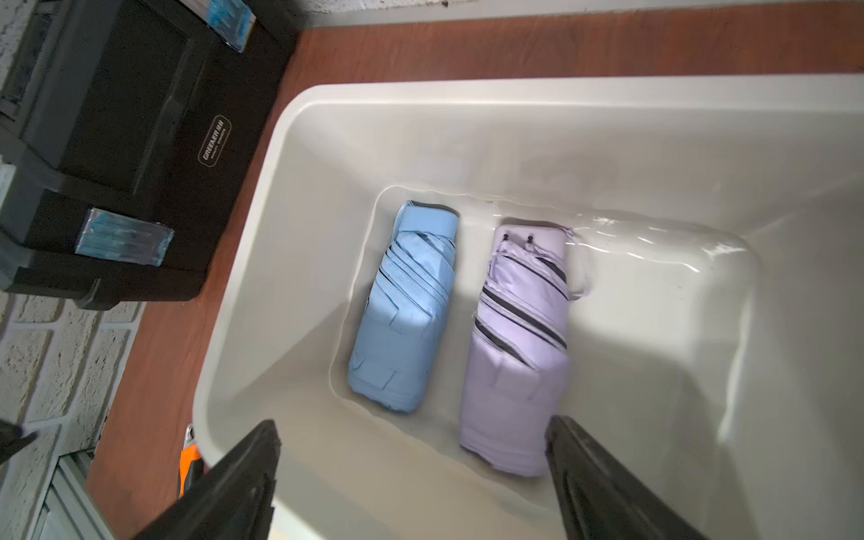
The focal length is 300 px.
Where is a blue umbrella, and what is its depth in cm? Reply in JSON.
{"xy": [406, 317], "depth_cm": 24.6}
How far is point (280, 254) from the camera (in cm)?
20.1
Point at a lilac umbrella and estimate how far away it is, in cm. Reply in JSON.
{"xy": [518, 354], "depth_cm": 20.6}
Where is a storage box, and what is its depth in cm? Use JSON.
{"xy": [467, 87], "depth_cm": 14.6}
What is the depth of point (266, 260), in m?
0.193
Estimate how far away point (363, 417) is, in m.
0.239
